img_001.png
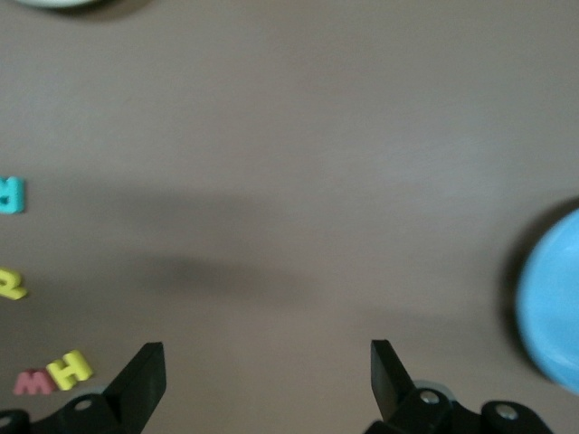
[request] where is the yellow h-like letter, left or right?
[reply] left
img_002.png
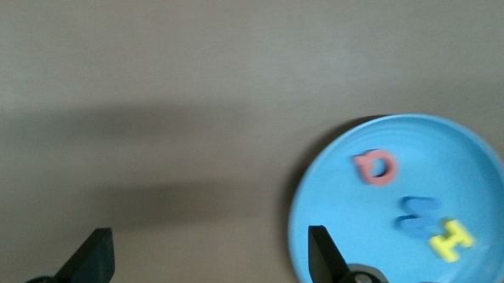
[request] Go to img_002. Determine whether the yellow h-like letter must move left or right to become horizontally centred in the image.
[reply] left
